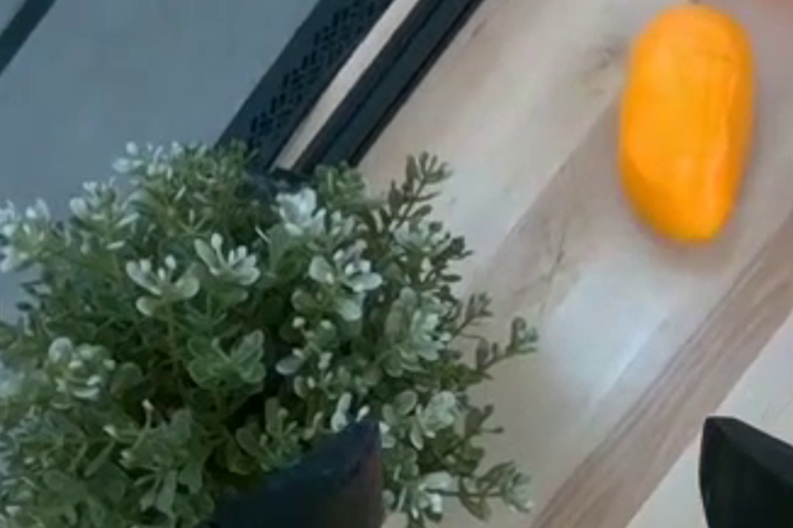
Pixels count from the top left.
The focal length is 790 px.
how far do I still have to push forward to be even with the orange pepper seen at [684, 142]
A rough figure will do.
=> 248 millimeters forward.
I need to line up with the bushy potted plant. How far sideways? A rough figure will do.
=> I'd say 74 millimeters to the left.
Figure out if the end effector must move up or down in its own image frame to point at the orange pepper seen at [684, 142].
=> Up in the wrist-cam view.
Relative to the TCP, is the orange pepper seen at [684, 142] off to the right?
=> Yes
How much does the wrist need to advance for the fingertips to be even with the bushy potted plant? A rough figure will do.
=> Approximately 113 millimeters.
